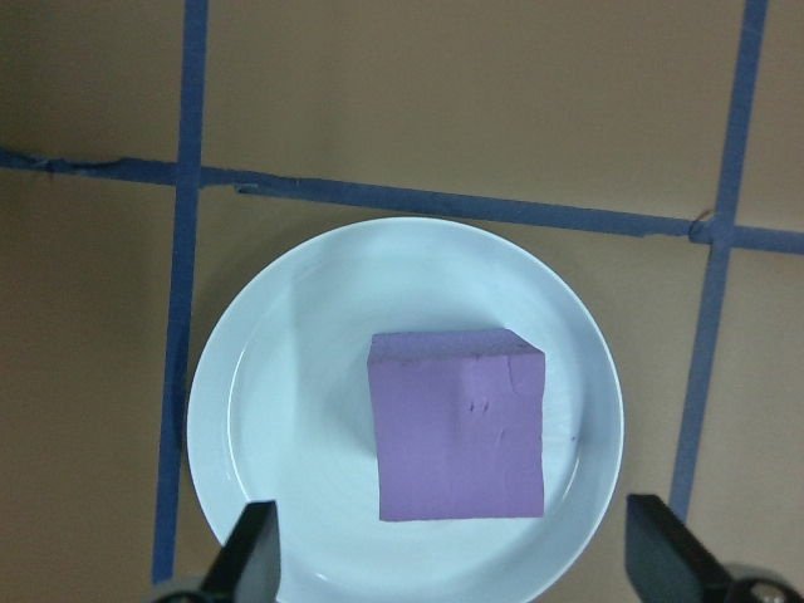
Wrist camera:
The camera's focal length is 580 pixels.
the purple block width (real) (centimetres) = 6.1
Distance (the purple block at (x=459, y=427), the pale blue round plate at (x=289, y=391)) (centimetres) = 9.1
